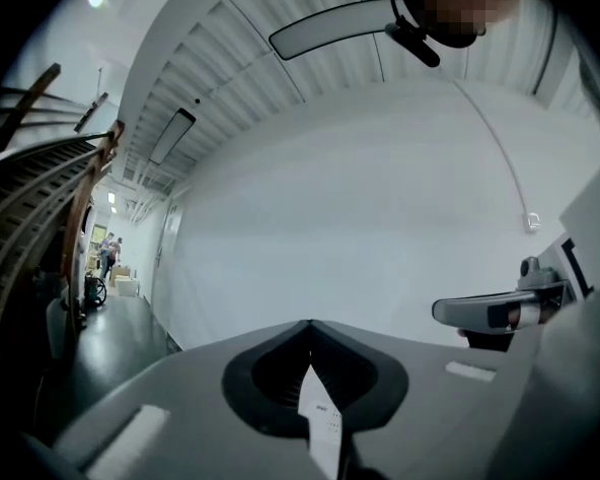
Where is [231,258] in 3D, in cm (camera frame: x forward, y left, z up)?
(104.0, 48.6, -12.8)

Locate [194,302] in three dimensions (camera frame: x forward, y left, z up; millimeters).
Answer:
(1210, 984, -572)

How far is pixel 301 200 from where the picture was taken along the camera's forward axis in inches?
33.22

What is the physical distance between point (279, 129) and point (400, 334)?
160.9 centimetres

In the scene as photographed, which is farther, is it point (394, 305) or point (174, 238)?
point (174, 238)

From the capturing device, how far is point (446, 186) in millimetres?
483

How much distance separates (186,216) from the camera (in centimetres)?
171.7

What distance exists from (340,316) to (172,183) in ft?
12.43

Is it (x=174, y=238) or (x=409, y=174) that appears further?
(x=174, y=238)

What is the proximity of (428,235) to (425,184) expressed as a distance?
0.24 meters

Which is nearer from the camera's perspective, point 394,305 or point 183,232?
point 394,305

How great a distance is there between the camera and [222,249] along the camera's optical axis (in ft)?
3.69

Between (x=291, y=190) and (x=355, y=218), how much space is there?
1.424 ft

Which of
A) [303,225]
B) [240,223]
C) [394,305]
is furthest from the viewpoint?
[240,223]

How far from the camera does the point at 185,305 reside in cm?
128.9

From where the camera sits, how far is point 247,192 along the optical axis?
3.687 feet

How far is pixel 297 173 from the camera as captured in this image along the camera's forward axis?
2.998ft

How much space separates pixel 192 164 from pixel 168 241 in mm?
1315

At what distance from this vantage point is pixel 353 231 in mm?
657

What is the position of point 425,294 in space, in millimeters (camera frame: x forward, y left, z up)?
(456, -473, -208)

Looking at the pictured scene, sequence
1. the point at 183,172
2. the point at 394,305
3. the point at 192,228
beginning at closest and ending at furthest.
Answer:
the point at 394,305, the point at 192,228, the point at 183,172

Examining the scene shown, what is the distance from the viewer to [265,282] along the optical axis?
2.755ft

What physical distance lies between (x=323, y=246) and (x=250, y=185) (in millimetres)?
790
